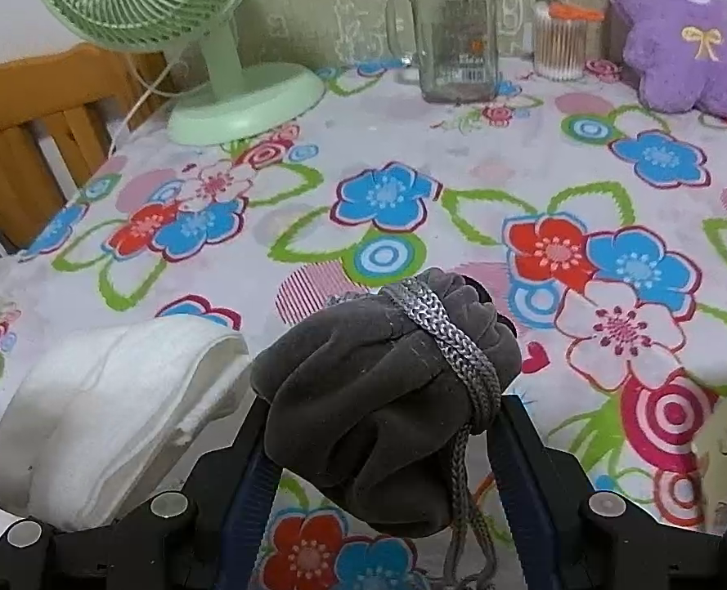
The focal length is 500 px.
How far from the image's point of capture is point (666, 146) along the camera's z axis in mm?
344

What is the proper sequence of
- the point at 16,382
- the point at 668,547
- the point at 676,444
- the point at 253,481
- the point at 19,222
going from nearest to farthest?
the point at 668,547, the point at 253,481, the point at 676,444, the point at 16,382, the point at 19,222

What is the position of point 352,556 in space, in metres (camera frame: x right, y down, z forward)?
(-0.005, 0.101, 0.176)

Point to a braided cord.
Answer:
(448, 350)

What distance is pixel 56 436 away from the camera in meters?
0.114

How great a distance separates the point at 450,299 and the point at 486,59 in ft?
1.221

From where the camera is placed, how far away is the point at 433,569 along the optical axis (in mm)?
167

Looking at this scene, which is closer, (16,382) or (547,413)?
(547,413)

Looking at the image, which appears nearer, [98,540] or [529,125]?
[98,540]

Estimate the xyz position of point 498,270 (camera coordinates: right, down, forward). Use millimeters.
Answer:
(75, -14, 274)

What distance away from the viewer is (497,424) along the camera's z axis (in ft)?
0.335

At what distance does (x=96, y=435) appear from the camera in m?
0.107

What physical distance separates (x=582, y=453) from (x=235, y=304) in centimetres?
20.2

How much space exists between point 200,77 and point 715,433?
2.150ft

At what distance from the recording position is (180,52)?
57.5cm

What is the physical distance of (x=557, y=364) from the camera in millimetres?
223

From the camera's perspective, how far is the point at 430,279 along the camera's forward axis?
110mm
